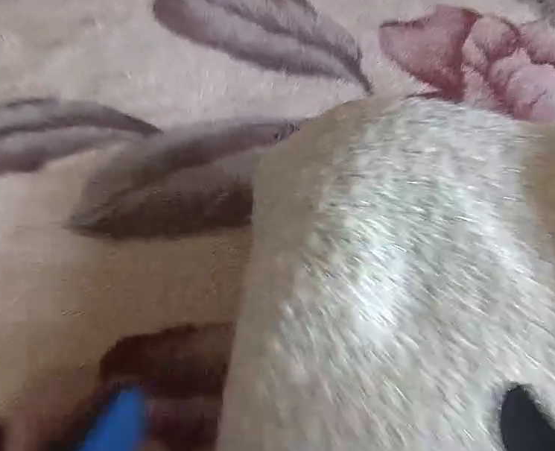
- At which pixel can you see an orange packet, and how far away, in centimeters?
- Not in view.
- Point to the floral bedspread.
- 29,226
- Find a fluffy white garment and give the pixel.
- 430,346
